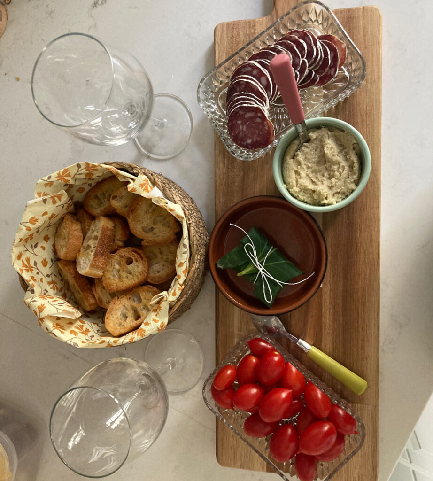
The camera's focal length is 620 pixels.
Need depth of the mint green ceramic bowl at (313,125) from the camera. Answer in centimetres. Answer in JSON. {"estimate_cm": 69.7}
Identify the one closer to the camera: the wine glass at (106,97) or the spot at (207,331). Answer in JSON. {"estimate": "wine glass at (106,97)"}
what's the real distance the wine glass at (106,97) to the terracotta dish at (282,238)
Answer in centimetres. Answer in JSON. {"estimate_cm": 25.9}
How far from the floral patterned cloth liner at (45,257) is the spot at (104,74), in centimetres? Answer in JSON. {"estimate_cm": 22.3}
